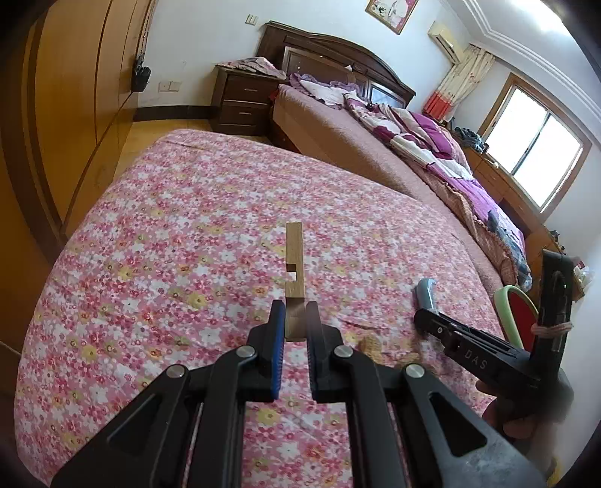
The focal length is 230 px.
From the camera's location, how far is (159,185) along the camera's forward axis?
204 mm

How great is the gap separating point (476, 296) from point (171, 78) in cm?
207.0

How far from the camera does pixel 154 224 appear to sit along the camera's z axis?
0.573 feet

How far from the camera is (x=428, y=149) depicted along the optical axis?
138.5 centimetres

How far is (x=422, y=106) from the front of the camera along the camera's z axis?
2547mm

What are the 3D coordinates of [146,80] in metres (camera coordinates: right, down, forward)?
(-0.920, -1.018, 0.892)

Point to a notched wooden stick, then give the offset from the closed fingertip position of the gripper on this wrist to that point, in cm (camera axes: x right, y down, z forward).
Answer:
(294, 262), offset (-0.2, -2.6, 0.4)

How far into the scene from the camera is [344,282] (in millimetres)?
207

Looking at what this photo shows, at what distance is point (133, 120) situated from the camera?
4.056 ft

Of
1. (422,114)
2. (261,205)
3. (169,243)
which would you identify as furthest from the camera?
(422,114)

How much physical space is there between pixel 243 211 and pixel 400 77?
304.3cm

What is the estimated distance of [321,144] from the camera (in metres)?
1.151

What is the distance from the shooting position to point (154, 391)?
52 millimetres

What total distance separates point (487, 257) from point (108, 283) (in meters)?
1.007

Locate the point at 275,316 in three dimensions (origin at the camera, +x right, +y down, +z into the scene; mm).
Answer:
(-10, 32, 104)

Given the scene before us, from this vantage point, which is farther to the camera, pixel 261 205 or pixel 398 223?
pixel 398 223

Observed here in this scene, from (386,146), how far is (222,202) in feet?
3.911

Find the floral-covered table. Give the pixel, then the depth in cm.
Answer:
(169, 225), 17.9 cm

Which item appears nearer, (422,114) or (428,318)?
(428,318)

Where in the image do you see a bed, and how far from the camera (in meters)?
(375,142), 1.084 meters
